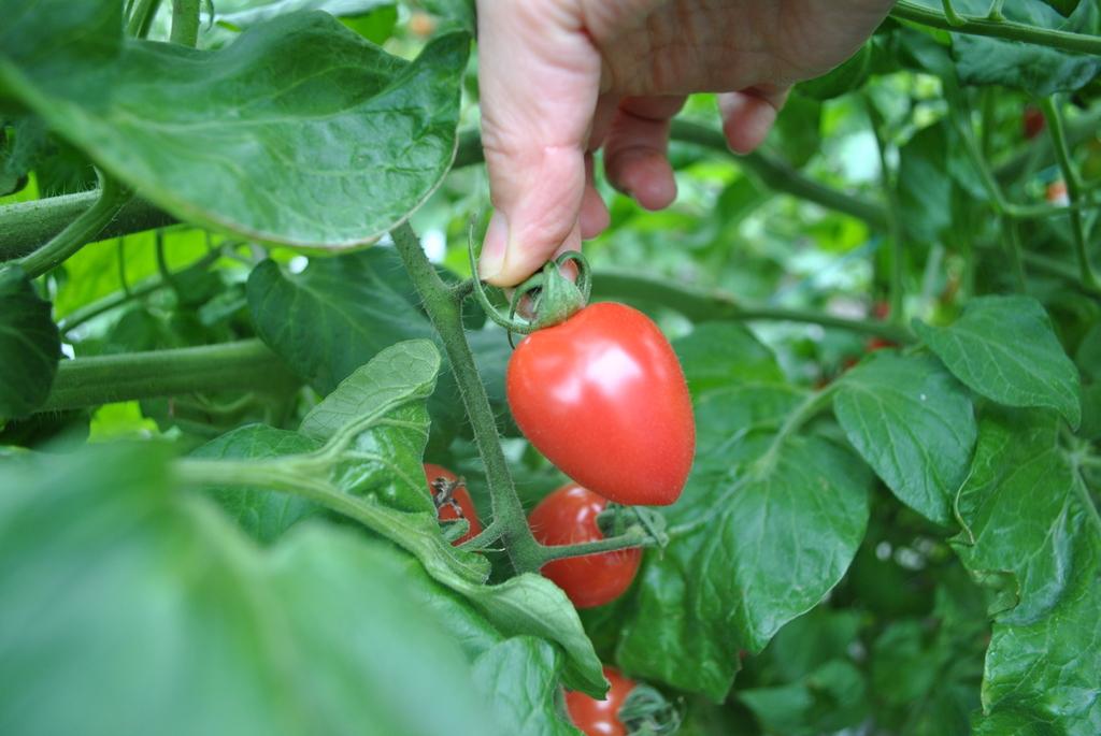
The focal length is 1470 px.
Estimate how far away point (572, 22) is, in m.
0.310
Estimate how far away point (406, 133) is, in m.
0.278
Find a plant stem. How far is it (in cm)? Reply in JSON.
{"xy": [470, 401], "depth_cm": 30.0}
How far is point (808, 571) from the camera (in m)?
0.335
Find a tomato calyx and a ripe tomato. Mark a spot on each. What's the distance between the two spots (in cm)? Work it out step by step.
Tomato calyx: pixel (540, 293), depth ≈ 31.1 cm
Ripe tomato: pixel (606, 404), depth ≈ 28.7 cm
Offset in the image plane ≈ 2.6 cm
Depth offset = 31.1 - 28.7 = 2.4 cm
Distance = √(offset in the image plane² + depth offset²) = √(2.6² + 2.4²) = 3.5 cm
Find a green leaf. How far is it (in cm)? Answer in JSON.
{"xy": [742, 551], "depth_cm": 34.4}
